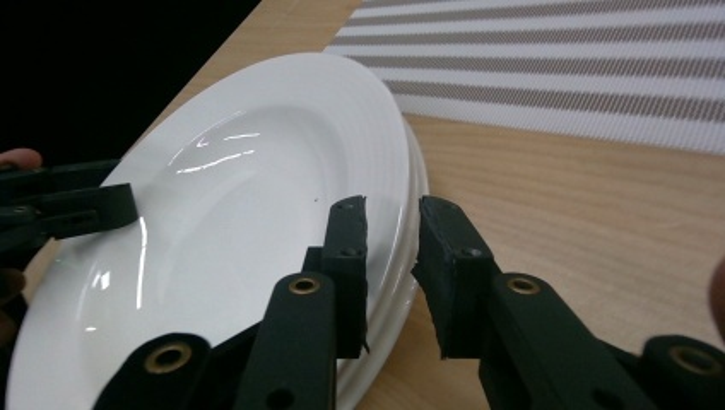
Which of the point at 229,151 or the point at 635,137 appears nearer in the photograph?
the point at 635,137

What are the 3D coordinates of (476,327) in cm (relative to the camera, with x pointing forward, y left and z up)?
(7.7, -2.4, -2.5)

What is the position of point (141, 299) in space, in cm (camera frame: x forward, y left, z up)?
(19.9, 11.9, -5.1)

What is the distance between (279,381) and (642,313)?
0.124m

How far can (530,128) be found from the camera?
175 mm

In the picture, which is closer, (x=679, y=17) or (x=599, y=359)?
(x=599, y=359)

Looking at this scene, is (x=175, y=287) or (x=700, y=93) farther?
(x=175, y=287)

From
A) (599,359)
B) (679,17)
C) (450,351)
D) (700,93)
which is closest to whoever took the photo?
(599,359)

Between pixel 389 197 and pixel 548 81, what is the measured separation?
128mm

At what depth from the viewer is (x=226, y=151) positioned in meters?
0.218

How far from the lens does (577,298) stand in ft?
0.425

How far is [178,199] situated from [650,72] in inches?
9.84

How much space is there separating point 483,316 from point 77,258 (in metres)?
0.227

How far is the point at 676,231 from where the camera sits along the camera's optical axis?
0.127m

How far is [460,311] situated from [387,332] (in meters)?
0.027

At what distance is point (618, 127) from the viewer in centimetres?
15.6

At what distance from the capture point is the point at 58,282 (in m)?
0.202

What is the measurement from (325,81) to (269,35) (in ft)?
0.779

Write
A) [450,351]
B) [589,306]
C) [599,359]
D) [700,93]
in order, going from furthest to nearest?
[700,93], [589,306], [450,351], [599,359]

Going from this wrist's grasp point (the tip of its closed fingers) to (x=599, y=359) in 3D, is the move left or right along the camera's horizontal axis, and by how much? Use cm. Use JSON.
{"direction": "right", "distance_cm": 2.5}

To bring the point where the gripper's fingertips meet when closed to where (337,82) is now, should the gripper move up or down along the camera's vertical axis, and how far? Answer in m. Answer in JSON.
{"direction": "up", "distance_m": 0.064}

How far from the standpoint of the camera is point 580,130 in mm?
163

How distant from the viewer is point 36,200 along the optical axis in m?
0.186

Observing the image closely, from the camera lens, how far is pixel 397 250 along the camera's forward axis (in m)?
0.097

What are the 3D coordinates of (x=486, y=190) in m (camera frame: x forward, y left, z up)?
(0.168, -0.057, 0.006)

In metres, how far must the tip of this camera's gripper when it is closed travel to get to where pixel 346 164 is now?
0.048

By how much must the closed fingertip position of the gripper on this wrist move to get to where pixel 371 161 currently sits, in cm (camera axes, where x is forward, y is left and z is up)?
(2.6, 0.5, 2.3)
